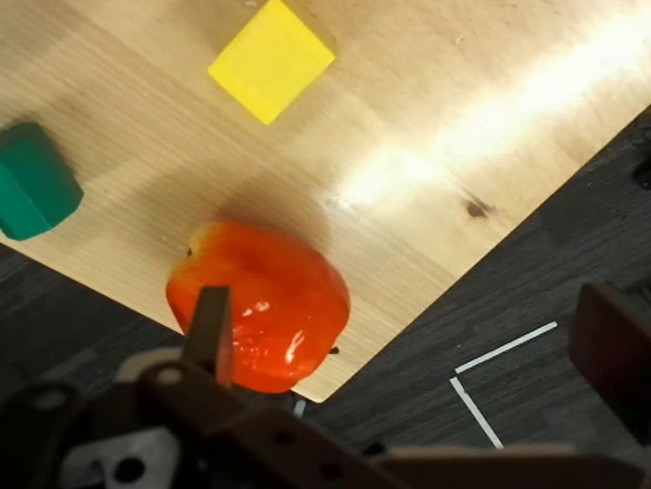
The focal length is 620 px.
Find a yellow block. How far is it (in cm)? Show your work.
Pixel: (274, 58)
Opposite edges: (236, 98), (306, 24)
Size in pixels = √((306 − 236)² + (98 − 24)²) = 102 px
True size ≈ 4.1 cm
Depth = focal length × true size / size in pixels = 620 × 4.1 / 102 = 24.9 cm
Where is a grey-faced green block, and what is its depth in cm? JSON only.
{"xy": [15, 173], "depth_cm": 26.6}
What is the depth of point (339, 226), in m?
0.340
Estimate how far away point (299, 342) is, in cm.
29.2
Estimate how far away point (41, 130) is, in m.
0.291
